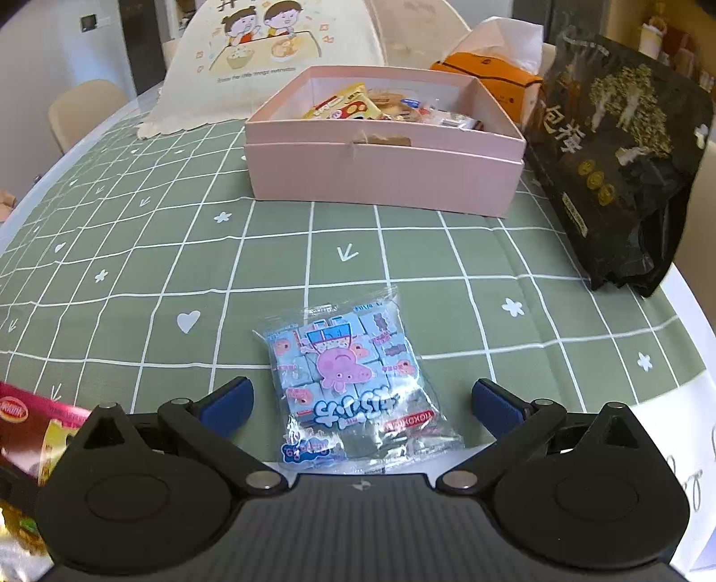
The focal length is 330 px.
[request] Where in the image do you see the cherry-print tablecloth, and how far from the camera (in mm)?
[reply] I can't tell, because I don't see any cherry-print tablecloth.
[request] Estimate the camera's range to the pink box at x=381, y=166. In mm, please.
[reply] 215 mm from the camera.
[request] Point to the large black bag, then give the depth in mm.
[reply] x=618, y=179, 159 mm
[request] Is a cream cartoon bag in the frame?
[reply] Yep
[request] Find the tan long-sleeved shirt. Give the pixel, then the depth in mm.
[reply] No tan long-sleeved shirt in view, so I can't say.
